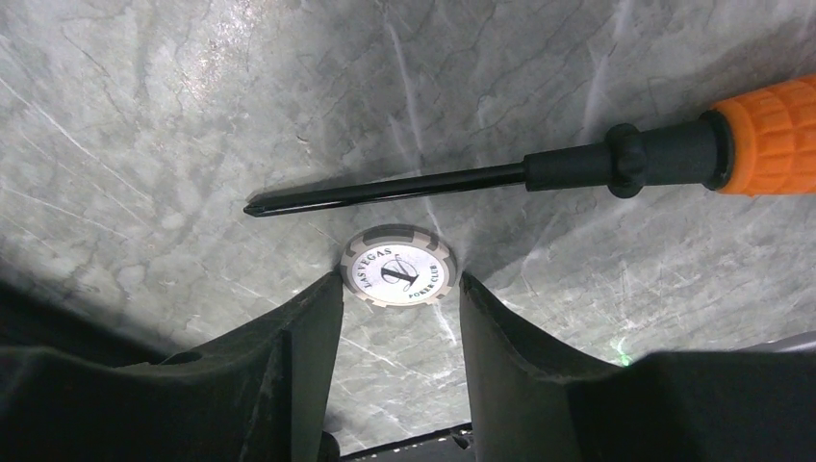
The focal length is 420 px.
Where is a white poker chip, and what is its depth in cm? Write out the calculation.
Pixel: (397, 262)
Edge pixels: (340, 265), (456, 265)
Apparent size = 456 - 340 = 116 px
True size: about 4.0 cm
Depth = focal length * true size / apparent size = 420 * 4.0 / 116 = 14.5 cm
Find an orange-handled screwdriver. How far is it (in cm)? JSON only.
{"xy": [740, 151], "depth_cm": 8.6}
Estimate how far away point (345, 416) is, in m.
0.24
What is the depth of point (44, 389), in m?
0.03
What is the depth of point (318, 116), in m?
0.10
